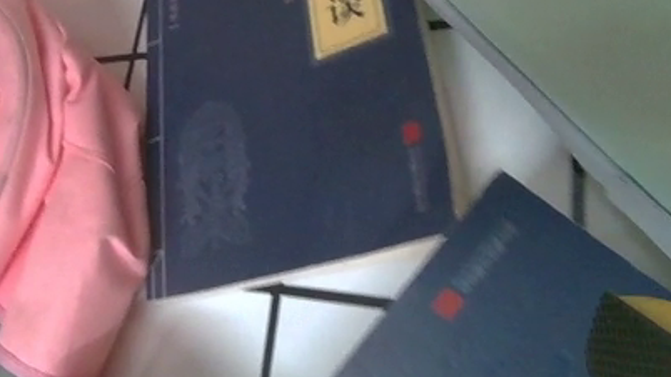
To place the navy book at the pale green case at (591,4), the robot would have to move it horizontally to the right in the image.
The answer for where the navy book is vertically in the image relative to the pale green case at (591,4) is down.
toward the pale green case at (591,4), the camera-relative depth direction for the navy book: closer
